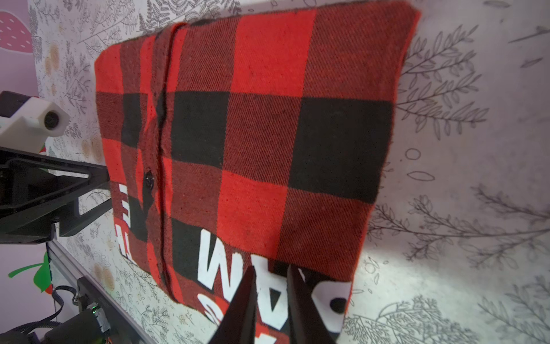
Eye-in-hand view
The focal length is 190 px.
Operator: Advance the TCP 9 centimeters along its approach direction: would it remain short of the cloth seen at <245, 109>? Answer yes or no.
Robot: No
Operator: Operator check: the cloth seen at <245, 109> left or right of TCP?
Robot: left
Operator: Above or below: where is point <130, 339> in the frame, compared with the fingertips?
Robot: Below
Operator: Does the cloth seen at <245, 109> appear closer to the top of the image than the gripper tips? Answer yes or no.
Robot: Yes
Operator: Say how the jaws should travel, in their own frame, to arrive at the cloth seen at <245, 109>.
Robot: Left 1.3 centimeters, up 6.8 centimeters, forward 4.1 centimeters
